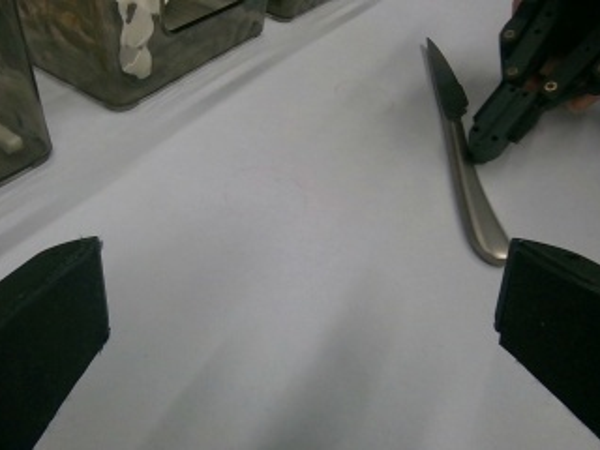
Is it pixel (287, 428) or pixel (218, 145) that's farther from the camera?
Pixel (218, 145)
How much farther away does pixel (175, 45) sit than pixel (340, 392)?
8.0 cm
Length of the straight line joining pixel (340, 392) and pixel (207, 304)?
5.7 cm
